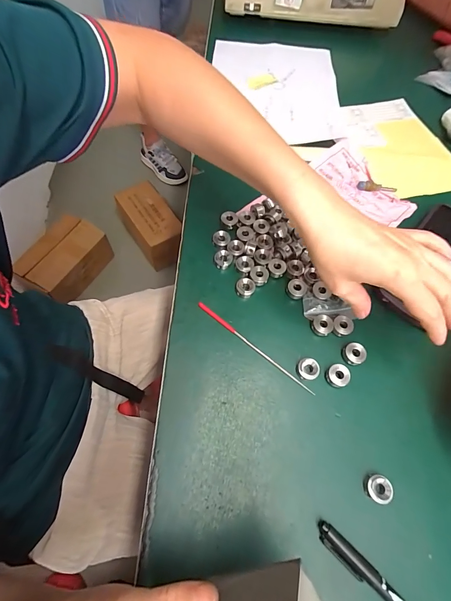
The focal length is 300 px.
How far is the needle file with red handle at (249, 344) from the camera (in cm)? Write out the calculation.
Edge pixels: (198, 303), (314, 395)
Real size ~ 14.2 cm
Apparent size = sqrt((314 - 198)**2 + (395 - 303)**2) = 148 px
Distance = focal length * real size / apparent size = 300 * 14.2 / 148 = 28.8 cm
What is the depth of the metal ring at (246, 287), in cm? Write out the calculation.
Edge pixels: (245, 277), (245, 298)
Real size ~ 2.2 cm
Apparent size = 298 - 277 = 21 px
Distance = focal length * real size / apparent size = 300 * 2.2 / 21 = 31.4 cm
